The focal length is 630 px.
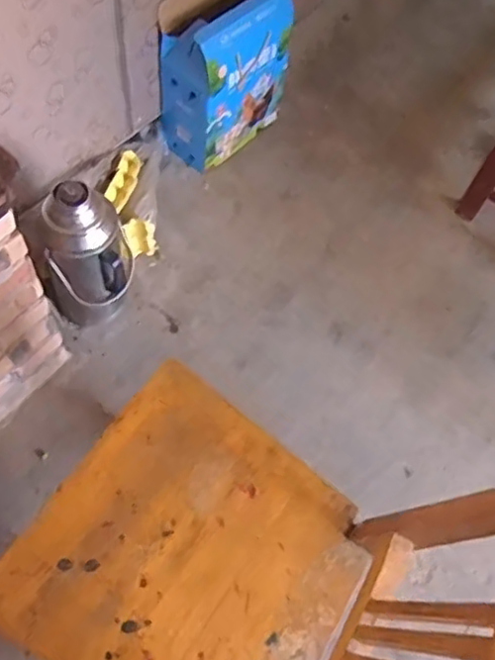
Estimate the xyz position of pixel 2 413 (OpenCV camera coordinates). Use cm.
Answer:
(-48.0, 16.2, 125.8)

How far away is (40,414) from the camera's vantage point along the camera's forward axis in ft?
4.176

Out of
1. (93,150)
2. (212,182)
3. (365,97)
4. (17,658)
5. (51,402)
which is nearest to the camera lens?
(17,658)

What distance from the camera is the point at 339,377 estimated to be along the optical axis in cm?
139.4

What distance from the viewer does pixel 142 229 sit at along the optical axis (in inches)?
56.54

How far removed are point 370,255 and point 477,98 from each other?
0.709 meters

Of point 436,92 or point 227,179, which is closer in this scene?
point 227,179

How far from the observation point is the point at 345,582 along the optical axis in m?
0.821

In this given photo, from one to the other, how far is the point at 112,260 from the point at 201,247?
341 mm

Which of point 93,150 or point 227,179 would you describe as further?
point 227,179

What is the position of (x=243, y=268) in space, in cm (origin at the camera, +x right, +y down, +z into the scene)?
(-1.0, -14.1, 144.5)

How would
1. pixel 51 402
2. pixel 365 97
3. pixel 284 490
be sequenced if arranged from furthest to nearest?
pixel 365 97
pixel 51 402
pixel 284 490

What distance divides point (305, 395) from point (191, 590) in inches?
24.66

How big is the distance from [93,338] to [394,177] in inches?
33.31

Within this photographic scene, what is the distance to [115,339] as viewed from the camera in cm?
137.8

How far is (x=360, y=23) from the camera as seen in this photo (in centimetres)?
185.5

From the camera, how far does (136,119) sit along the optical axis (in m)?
1.441

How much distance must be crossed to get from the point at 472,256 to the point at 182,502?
1.009 metres

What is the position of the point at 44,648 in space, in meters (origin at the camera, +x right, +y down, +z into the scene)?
(-0.237, 0.371, 0.763)

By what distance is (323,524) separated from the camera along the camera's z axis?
855 millimetres

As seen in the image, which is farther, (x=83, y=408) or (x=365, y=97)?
(x=365, y=97)

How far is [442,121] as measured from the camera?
175.8 centimetres

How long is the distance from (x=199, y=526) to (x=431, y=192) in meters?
1.088
